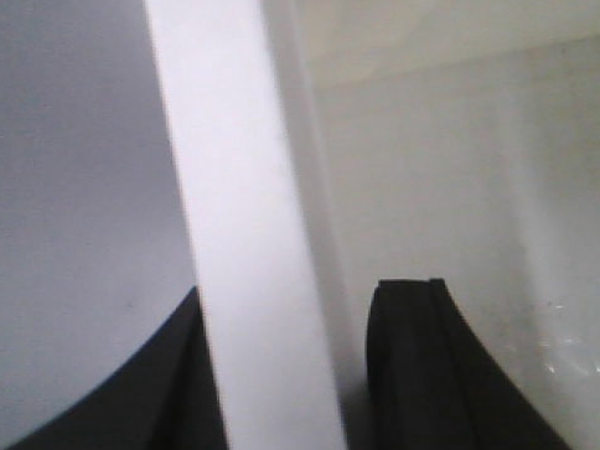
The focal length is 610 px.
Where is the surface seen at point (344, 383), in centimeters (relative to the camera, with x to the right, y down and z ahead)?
(0.6, 2.2, 8.9)

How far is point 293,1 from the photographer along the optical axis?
9.6 cm

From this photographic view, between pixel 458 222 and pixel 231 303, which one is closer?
pixel 231 303

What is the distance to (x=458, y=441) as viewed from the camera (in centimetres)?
7.5

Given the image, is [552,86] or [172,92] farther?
[552,86]

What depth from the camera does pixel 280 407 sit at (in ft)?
0.27

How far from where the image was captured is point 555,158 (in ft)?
0.99

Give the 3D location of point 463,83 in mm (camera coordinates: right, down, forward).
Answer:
(80, -70, 295)

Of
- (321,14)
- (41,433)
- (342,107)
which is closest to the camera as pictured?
(41,433)

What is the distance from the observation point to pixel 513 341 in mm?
303

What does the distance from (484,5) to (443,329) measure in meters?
0.13

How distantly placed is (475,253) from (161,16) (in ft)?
0.80

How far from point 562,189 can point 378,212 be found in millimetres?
92

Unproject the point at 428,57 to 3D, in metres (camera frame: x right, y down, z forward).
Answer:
(0.057, -0.074, 0.265)

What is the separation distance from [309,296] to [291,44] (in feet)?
0.12

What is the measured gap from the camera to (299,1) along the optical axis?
11.7cm

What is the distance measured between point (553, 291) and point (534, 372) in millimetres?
40

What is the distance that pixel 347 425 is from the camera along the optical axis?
8.7 centimetres

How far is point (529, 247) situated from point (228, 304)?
9.70 inches

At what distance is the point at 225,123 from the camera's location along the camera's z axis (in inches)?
3.34

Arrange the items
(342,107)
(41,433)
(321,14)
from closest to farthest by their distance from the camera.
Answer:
(41,433) < (321,14) < (342,107)

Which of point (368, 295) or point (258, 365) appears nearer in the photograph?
point (258, 365)

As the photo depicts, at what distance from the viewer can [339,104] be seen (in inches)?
11.50
